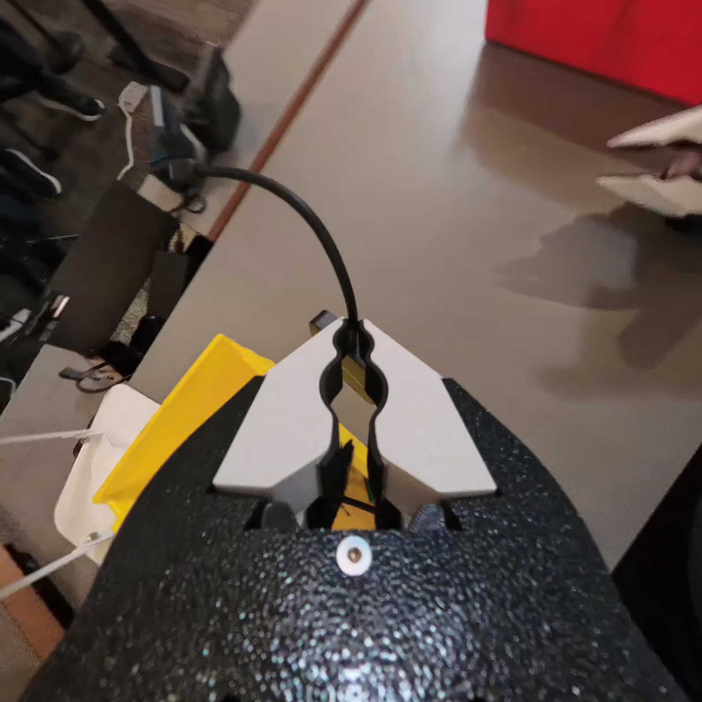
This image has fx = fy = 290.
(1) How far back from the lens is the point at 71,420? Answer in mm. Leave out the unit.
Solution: 440
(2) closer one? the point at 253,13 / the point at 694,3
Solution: point at 694,3
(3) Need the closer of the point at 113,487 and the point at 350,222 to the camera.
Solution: point at 113,487
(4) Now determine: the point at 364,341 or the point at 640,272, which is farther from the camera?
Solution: point at 640,272
